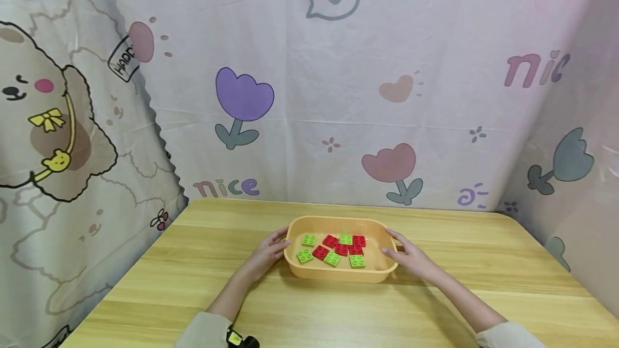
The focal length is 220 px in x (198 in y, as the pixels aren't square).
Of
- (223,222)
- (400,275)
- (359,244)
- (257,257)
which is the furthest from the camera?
(223,222)

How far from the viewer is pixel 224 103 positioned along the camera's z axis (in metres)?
0.558

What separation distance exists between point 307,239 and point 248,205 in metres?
0.240

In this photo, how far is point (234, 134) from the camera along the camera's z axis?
605mm

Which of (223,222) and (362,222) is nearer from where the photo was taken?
(362,222)

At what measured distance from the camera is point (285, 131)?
60.3 cm

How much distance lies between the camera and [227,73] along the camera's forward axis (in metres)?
0.522

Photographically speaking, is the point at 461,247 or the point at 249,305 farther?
the point at 461,247

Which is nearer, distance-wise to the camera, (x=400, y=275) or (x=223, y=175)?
(x=400, y=275)

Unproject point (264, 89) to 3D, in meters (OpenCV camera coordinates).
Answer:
(-0.123, -0.223, 0.536)

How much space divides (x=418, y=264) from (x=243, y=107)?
55.0cm

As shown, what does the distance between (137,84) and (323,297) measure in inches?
26.53

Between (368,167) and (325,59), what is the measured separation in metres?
0.332

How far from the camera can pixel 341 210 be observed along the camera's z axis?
26.37 inches

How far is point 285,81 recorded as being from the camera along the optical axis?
1.749 ft

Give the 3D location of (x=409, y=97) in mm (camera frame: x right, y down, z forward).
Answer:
(229, -206, 548)

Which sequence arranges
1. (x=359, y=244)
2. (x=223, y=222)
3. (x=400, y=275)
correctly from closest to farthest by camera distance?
(x=400, y=275), (x=359, y=244), (x=223, y=222)

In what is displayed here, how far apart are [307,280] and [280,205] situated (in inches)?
11.10

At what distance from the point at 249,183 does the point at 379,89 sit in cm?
46.9

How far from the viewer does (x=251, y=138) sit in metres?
0.612

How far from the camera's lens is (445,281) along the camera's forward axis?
39.4cm

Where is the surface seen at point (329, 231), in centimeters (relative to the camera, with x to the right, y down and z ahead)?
(3.6, 17.1, 59.1)

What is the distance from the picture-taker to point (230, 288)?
394 millimetres
